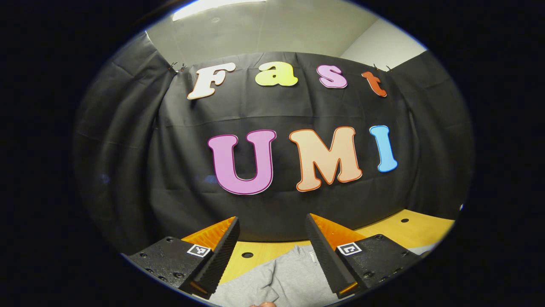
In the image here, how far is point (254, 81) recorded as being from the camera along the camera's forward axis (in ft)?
2.245

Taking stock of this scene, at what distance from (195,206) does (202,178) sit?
183mm

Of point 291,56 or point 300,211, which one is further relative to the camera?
point 291,56

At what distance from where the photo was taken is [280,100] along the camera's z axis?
2.174 feet

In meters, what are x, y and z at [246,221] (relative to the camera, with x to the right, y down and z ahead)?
(-0.126, 0.361, 0.587)

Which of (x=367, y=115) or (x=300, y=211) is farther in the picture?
(x=367, y=115)

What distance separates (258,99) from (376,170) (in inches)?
30.45

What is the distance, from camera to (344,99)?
677mm

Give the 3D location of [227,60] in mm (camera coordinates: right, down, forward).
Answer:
(-330, -790, 729)

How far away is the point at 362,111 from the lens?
2.168 feet

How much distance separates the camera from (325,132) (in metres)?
0.640

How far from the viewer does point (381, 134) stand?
62.0 cm

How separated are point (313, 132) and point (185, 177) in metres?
0.712

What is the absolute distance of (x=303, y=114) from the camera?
0.651m

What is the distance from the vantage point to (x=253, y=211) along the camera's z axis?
59.1cm

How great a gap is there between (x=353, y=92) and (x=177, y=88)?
120.9 centimetres

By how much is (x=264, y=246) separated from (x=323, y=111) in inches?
33.60

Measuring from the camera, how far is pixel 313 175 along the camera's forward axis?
0.601 meters

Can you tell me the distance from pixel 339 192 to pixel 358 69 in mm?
1089

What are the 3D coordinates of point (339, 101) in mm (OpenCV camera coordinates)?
(400, -364, 674)
